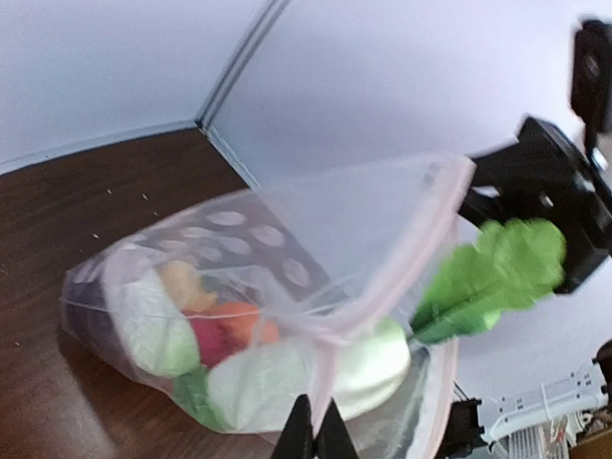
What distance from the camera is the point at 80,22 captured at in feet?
0.998

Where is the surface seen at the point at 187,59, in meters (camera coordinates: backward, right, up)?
(-0.523, -0.216, 0.308)

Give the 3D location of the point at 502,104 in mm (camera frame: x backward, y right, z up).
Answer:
(-443, 315, 203)

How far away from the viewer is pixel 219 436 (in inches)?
13.07

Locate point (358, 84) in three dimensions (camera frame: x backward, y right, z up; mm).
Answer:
(-544, 92, 256)

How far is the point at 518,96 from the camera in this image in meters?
0.425

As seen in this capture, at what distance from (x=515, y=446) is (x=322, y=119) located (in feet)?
2.923

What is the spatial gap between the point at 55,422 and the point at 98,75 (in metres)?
0.464

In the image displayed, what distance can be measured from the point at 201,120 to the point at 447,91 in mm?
516

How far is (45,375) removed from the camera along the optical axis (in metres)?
0.253

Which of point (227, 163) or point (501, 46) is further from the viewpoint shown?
point (227, 163)

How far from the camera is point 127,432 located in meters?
0.274

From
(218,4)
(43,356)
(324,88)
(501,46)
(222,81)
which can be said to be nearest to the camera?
(43,356)

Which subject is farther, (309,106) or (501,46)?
(309,106)

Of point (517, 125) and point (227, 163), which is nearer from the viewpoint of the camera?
point (517, 125)

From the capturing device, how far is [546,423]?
1.825ft

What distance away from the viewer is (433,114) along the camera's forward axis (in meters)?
0.503

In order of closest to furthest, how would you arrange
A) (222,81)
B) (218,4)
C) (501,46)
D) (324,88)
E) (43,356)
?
(43,356)
(501,46)
(218,4)
(324,88)
(222,81)

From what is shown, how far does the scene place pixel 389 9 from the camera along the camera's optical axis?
468mm

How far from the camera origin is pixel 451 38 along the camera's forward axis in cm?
44.3

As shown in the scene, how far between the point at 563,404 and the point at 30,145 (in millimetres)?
855

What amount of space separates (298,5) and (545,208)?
583mm

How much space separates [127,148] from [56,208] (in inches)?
7.24
